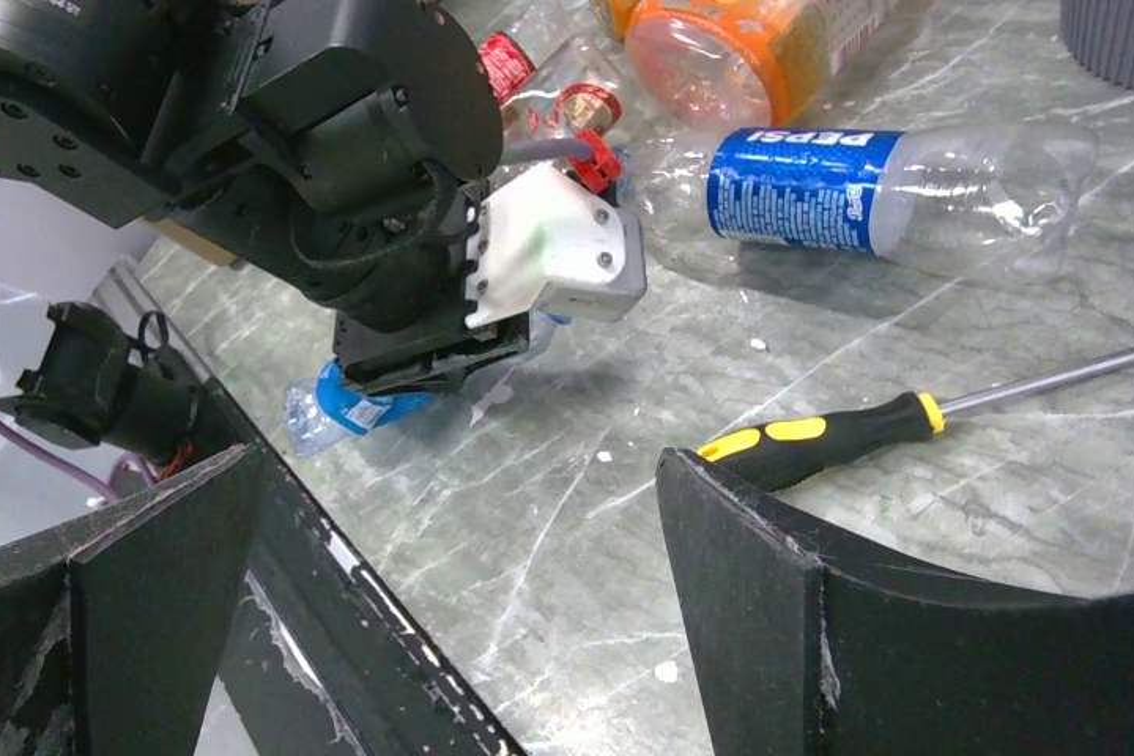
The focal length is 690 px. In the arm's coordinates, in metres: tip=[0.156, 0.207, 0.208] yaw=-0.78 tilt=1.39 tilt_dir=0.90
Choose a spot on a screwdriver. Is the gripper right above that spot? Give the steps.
Screwdriver: pixel (778, 452)
Spot straight below the gripper: (716, 601)
Gap right in the picture ≈ 0.041 m
Gap up in the picture ≈ 0.052 m
Picture right, in the arm's axes = (cos(yaw), sin(yaw)) = (cos(-0.78), sin(-0.78)) = (0.711, -0.703)
Picture up, in the arm's axes = (-sin(yaw), cos(yaw)) = (0.703, 0.711)
Move = gap right × picture right + gap up × picture up = 0.041 × (0.711, -0.703) + 0.052 × (0.703, 0.711) = (0.066, 0.008) m
New position = tip + move = (0.156, 0.207) + (0.066, 0.008) = (0.222, 0.215) m
Length of the move = √(0.066² + 0.008²) = 0.066 m
Lined up (within 0.02 m)? 0.066 ≥ 0.02, so no
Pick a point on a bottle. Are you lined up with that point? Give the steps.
Bottle: pixel (950, 200)
Spot straight below the gripper: (716, 601)
Gap right in the picture ≈ 0.126 m
Gap up in the picture ≈ 0.127 m
Picture right, in the arm's axes = (cos(yaw), sin(yaw)) = (cos(-0.78), sin(-0.78)) = (0.711, -0.703)
Picture up, in the arm's axes = (-sin(yaw), cos(yaw)) = (0.703, 0.711)
Move = gap right × picture right + gap up × picture up = 0.126 × (0.711, -0.703) + 0.127 × (0.703, 0.711) = (0.179, 0.002) m
New position = tip + move = (0.156, 0.207) + (0.179, 0.002) = (0.335, 0.209) m
Length of the move = √(0.179² + 0.002²) = 0.179 m
Lined up (within 0.02 m)? 0.179 ≥ 0.02, so no
